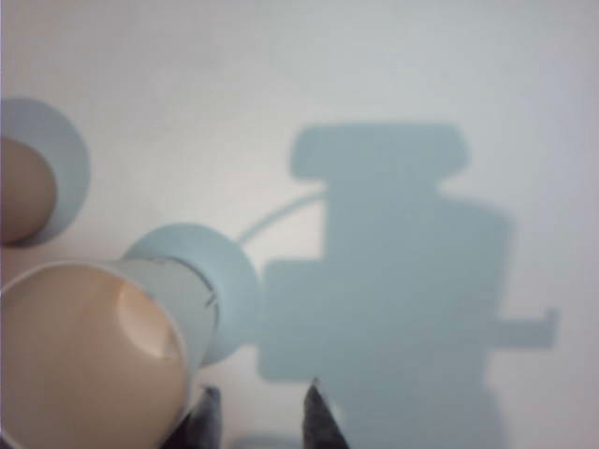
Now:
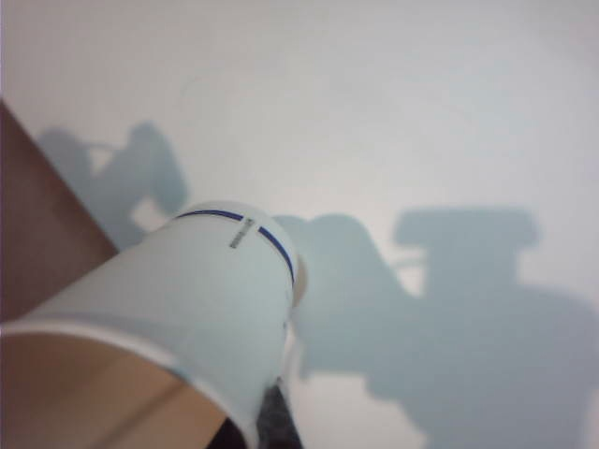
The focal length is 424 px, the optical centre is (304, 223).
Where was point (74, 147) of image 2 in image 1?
out of view
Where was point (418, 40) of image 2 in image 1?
out of view
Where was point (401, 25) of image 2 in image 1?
out of view
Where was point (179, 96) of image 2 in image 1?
out of view
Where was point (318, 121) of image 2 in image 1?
out of view
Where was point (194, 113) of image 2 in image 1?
out of view
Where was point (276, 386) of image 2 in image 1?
on the gripper
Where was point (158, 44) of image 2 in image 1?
out of view
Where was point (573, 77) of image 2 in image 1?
out of view
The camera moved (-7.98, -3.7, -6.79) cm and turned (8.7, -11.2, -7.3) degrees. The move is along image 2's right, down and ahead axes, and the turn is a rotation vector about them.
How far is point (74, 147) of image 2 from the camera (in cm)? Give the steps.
Same point in image 1: out of view, so can't triangulate
Depth by eye ~ 37.9 cm
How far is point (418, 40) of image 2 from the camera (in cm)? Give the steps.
Same point in image 1: out of view, so can't triangulate
Depth by eye ~ 31.4 cm
